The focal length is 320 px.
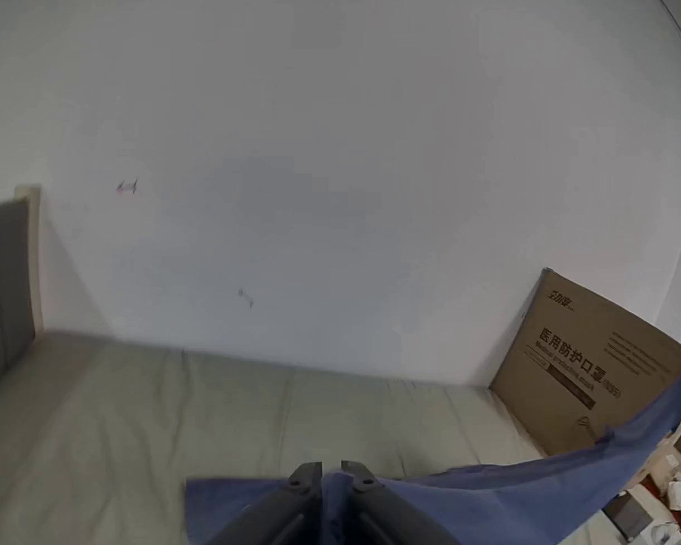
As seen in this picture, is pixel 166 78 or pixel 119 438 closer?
pixel 119 438

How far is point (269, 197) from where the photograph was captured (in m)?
0.707

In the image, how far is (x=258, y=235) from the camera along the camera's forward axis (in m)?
0.724

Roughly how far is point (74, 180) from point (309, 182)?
0.569 meters

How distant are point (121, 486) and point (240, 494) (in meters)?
0.191

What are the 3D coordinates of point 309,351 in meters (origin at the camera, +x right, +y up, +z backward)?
(-0.085, -0.213, -0.834)

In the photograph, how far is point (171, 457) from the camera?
40.8 cm

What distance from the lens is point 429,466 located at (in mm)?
569

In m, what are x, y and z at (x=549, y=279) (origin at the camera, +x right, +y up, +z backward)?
(0.724, 0.008, -0.952)

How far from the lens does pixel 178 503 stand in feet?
1.087

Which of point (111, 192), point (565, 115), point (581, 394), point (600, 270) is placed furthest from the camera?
point (600, 270)

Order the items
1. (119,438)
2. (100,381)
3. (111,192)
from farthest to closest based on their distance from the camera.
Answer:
1. (111,192)
2. (100,381)
3. (119,438)

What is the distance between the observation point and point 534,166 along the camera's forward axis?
0.854m

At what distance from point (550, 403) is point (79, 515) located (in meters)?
1.177

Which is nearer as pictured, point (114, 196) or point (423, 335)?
point (114, 196)

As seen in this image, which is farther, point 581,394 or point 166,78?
point 581,394

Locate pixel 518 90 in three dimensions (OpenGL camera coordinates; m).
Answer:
(0.523, 0.570, -0.769)

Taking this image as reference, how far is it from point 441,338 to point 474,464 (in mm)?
404

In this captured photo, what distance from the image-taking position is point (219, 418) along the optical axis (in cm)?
53.8

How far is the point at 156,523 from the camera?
286 millimetres

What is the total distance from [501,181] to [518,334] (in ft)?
1.795

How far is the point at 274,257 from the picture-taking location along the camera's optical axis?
2.450 ft

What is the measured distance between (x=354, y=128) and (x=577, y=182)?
82.4 centimetres
